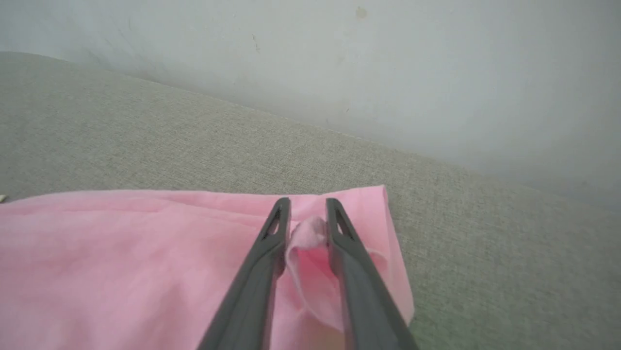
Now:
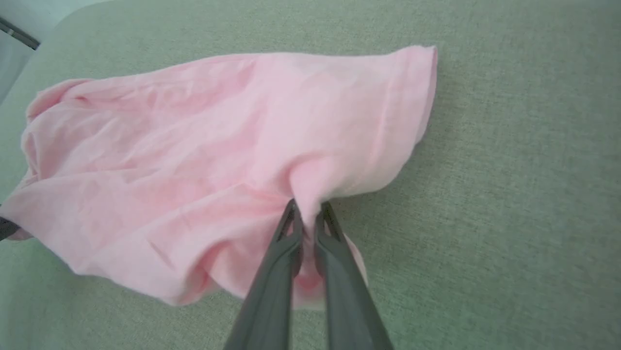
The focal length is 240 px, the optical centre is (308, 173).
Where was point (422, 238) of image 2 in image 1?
out of view
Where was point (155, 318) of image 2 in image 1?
out of view
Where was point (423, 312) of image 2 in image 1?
out of view
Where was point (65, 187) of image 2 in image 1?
out of view
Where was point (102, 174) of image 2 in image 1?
out of view
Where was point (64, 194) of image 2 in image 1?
out of view
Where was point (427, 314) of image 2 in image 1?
out of view
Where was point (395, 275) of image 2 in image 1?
out of view
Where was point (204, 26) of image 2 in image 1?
[110, 131]
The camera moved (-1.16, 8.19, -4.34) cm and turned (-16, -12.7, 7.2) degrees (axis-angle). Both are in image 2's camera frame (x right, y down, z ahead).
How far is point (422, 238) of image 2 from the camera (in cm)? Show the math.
Same point in image 1: out of view, so can't triangulate
Depth by eye ≈ 12.2 cm
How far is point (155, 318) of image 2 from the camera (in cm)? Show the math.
Same point in image 1: out of view, so can't triangulate
Depth by eye ≈ 14.5 cm
